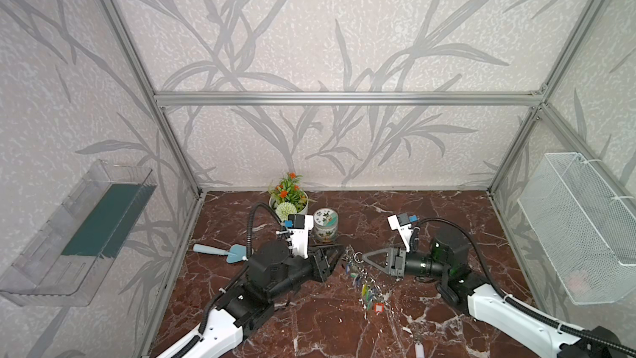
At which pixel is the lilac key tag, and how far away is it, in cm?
(419, 351), 84.9 cm
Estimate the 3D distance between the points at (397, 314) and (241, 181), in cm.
78.2
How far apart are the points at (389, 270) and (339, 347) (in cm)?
29.9
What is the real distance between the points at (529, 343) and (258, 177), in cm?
102.9
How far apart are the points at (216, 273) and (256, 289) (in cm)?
48.3
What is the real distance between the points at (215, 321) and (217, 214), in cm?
71.1
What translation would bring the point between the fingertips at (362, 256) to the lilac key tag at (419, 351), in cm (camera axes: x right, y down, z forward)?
16.6, 27.0, 10.6
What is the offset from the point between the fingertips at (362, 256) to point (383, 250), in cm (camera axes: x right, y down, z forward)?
4.6, -1.7, -2.5
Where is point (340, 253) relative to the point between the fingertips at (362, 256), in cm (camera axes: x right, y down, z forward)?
-5.4, -1.4, -4.4
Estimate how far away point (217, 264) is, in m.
1.023
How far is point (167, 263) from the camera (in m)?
1.076
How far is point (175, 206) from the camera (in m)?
1.138
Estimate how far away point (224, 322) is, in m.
0.520
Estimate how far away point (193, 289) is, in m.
0.967
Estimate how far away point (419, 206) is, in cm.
119.1
